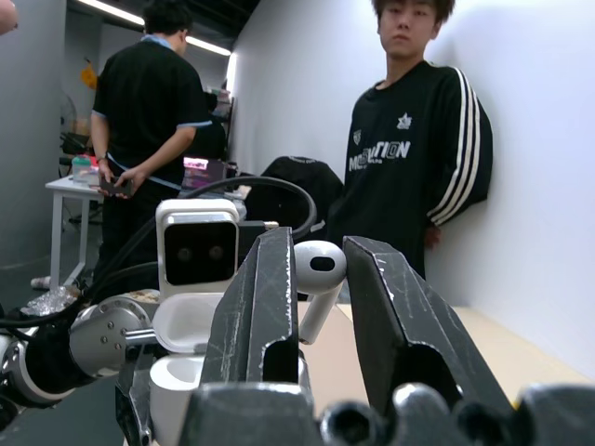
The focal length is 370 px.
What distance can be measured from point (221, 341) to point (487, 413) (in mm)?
41

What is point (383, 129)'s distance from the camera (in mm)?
1029

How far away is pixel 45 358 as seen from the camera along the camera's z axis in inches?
10.76

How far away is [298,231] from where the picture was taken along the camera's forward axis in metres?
0.25

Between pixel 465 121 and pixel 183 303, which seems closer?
pixel 183 303

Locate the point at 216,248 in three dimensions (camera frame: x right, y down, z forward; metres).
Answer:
(-0.042, 0.016, 0.204)

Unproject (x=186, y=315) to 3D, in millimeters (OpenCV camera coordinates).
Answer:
(-52, 47, 180)

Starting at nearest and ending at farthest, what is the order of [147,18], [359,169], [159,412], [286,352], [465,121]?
1. [286,352]
2. [159,412]
3. [465,121]
4. [359,169]
5. [147,18]

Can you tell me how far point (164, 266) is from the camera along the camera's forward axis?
199 millimetres

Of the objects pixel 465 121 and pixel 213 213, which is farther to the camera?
pixel 465 121

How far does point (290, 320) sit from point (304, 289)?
0.132 ft

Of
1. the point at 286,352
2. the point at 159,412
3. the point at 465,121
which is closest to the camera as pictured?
the point at 286,352

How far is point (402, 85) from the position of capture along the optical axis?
3.311 feet

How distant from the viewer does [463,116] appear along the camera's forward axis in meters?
0.88

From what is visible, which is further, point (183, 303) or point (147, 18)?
point (147, 18)

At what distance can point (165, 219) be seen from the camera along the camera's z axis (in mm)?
192

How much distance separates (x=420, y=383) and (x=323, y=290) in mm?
43

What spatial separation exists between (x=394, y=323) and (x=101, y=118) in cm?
159.7

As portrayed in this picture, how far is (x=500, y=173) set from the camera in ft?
2.94

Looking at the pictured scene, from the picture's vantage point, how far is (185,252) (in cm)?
19.8

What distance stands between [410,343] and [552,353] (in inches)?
34.48

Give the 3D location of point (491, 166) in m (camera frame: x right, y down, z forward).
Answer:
(0.505, -0.135, 0.914)

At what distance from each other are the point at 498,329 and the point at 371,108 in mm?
695
